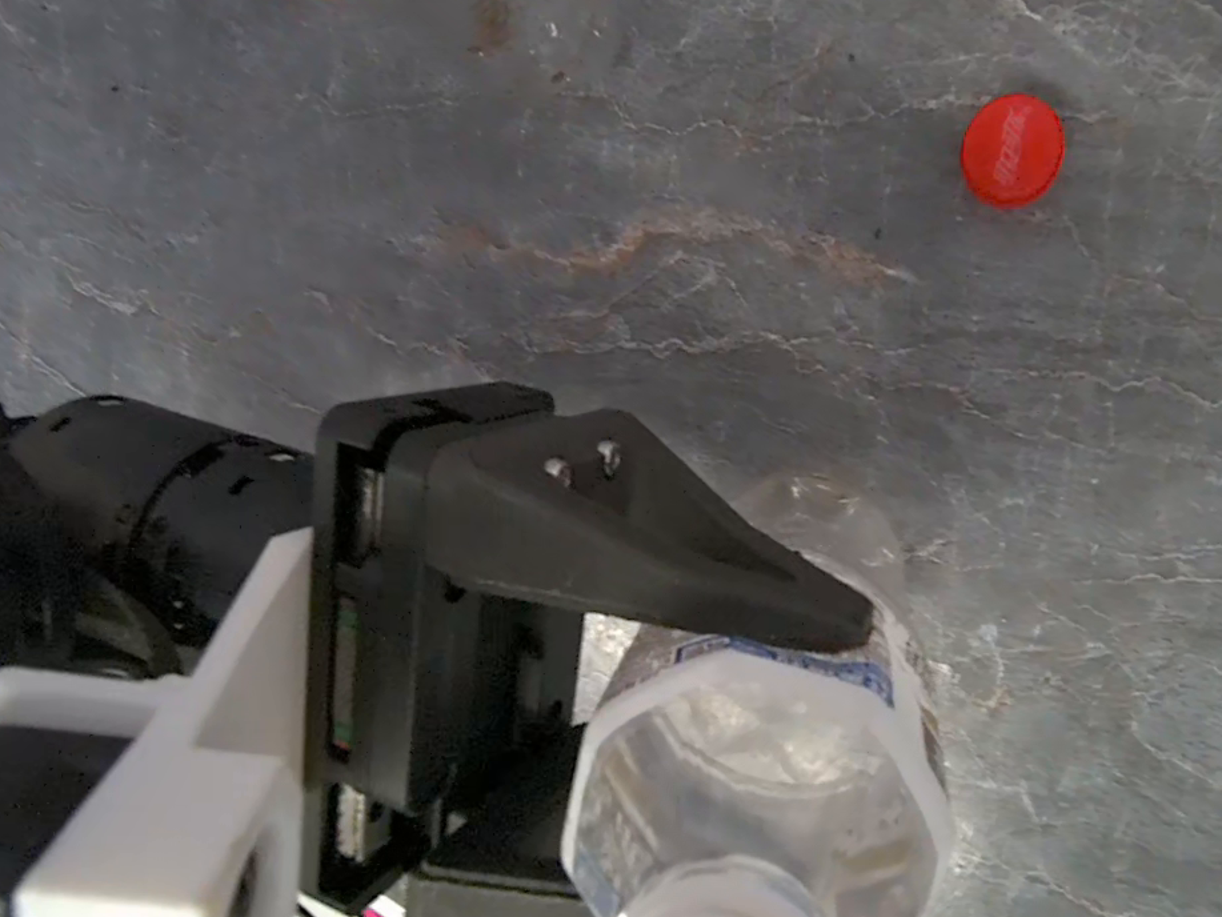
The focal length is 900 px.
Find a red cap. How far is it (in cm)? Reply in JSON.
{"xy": [1017, 133], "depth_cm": 26.2}
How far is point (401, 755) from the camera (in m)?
0.17
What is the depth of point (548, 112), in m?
0.31
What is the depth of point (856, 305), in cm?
29.2
